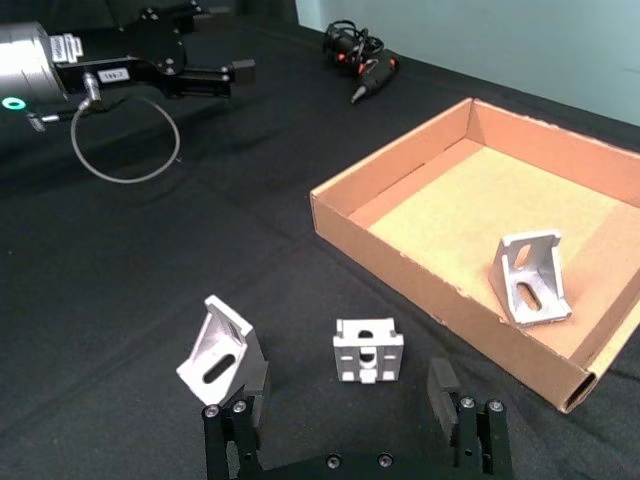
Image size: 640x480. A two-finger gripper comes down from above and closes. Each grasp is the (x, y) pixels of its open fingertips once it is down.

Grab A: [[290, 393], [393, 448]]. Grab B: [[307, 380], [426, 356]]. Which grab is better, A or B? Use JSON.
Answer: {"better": "B", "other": "misses"}

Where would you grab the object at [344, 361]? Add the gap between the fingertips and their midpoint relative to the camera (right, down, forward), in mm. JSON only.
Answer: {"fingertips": [[293, 374], [442, 362]], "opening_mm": 82, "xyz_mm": [27, 71, 217]}

